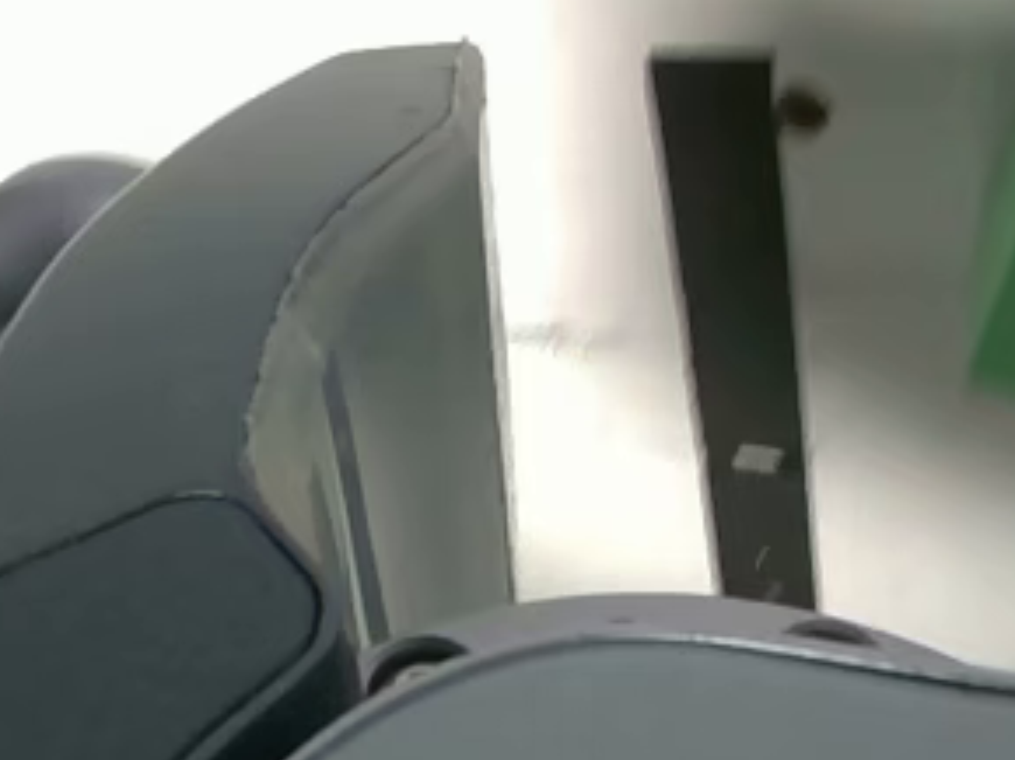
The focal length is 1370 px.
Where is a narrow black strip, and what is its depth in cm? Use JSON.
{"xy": [708, 103], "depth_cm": 21.5}
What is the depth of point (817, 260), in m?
0.222
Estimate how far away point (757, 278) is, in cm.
22.8
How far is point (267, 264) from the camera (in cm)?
8.9
